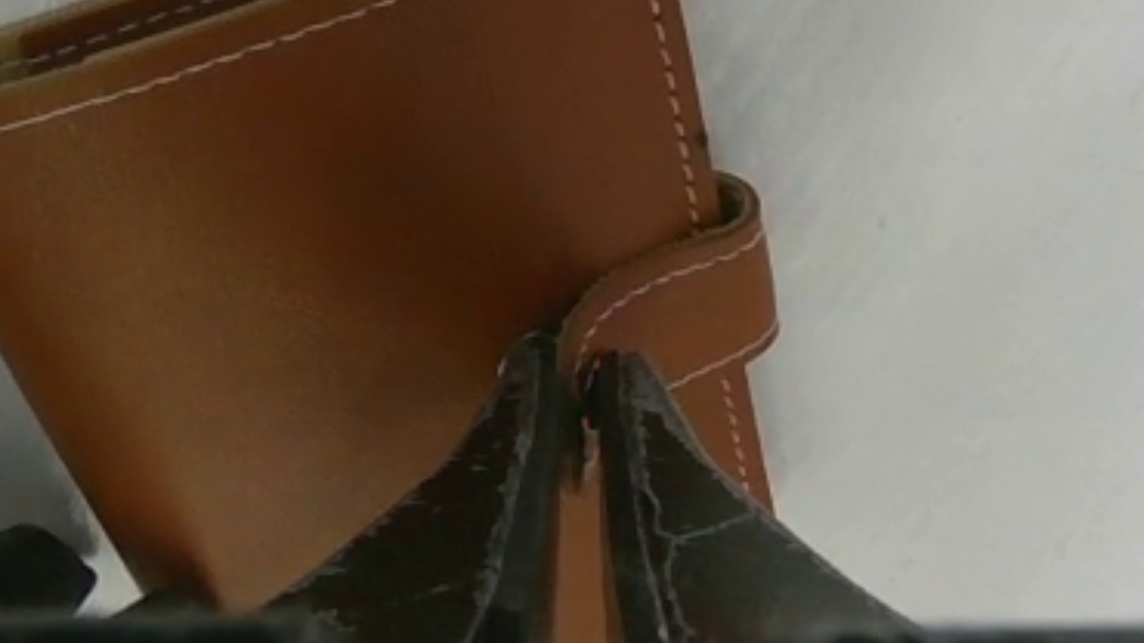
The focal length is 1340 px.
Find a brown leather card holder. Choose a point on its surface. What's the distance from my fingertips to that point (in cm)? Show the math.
Where the fingertips would meet: pixel (575, 378), depth ≈ 15.0 cm
Brown leather card holder: pixel (329, 162), depth ≈ 13.7 cm
Ahead = object depth - fingertip depth = 13.7 - 15.0 = -1.3 cm
Right of the fingertips ≈ -2.5 cm
Down from the fingertips ≈ -2.3 cm
Distance = √(ahead² + right² + down²) = √((-1.3)² + (-2.5)² + (-2.3)²) = 3.6 cm
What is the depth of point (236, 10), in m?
0.13
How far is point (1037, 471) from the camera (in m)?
0.21
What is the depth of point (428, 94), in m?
0.14
